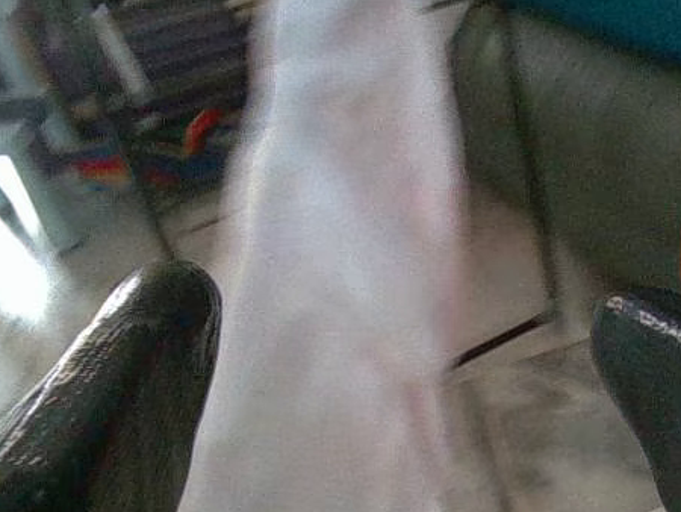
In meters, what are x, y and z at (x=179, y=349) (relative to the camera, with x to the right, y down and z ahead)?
(-0.021, 0.012, 0.081)

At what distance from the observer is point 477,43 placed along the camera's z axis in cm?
96.5

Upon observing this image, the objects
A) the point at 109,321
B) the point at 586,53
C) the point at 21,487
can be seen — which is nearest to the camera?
the point at 21,487

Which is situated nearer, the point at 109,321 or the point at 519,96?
the point at 109,321

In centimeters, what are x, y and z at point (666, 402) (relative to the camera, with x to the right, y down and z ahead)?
(4.3, 1.9, 7.8)

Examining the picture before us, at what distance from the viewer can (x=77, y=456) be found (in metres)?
0.059

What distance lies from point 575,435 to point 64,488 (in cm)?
88.1

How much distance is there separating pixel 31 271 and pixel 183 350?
4.478ft

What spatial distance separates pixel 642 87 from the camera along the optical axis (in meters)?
0.793

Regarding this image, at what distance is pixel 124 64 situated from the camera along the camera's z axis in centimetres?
74.0

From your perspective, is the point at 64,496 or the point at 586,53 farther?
the point at 586,53

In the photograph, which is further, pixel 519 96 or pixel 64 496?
pixel 519 96

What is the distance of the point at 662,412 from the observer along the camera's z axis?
0.260 feet

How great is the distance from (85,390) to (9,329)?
4.152 ft

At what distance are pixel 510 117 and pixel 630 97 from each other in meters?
0.196

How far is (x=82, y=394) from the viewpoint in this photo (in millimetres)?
65

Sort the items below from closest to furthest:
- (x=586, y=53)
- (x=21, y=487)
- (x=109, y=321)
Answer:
(x=21, y=487) → (x=109, y=321) → (x=586, y=53)

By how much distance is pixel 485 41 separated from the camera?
3.118ft

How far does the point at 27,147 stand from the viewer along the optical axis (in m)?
1.229

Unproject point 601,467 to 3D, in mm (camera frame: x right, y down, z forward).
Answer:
(352, 285, 799)

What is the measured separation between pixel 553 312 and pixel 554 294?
0.098 ft

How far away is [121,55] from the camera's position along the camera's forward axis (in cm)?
75.4
